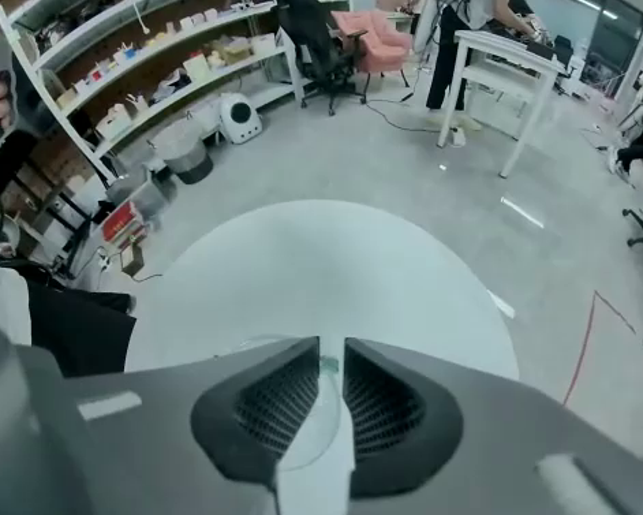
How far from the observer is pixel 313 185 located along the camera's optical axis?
129.0 cm

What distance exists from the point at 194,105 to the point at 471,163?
2.436 meters

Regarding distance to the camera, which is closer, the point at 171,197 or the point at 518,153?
the point at 518,153

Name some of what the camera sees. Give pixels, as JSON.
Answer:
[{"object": "thin pale spoon", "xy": [326, 364]}]

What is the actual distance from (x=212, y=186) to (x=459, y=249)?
5.592 ft

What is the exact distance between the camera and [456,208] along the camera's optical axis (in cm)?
105.8

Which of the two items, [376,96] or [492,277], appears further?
[376,96]

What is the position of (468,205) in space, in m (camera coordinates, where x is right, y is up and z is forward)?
(0.887, 0.303, 1.052)

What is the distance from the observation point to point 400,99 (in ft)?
5.707

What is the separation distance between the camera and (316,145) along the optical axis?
1.496 m

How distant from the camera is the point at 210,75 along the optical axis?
51.13 inches

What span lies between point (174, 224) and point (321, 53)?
5.912ft

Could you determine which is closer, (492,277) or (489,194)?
(492,277)

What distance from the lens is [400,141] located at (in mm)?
1395

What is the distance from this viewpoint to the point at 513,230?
0.931m

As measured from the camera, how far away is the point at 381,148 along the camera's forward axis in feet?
4.529

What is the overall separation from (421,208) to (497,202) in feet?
1.781

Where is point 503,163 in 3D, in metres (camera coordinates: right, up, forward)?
(1.394, 0.706, 1.164)
